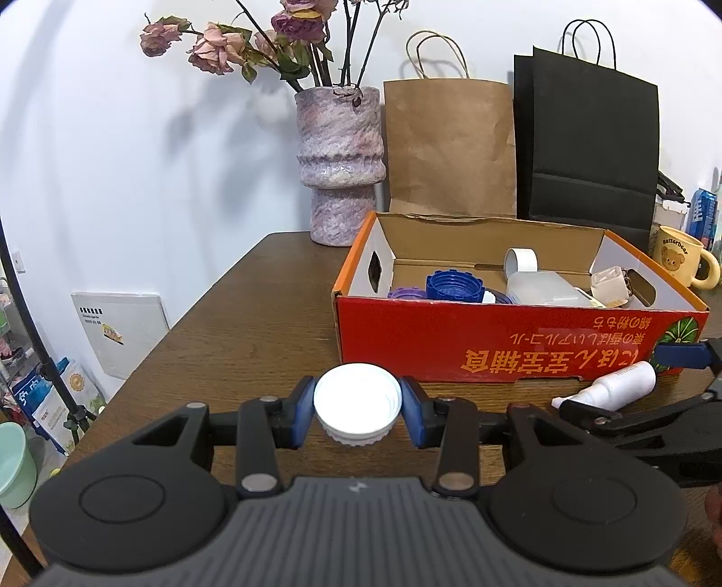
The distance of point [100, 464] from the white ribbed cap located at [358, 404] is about 10 cm.
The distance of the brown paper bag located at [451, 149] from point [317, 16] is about 28 cm.
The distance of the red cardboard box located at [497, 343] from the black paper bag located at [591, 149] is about 41 cm.
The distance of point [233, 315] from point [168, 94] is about 54 cm.
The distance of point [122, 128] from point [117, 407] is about 67 cm.
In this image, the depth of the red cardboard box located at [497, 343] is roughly 21 cm.
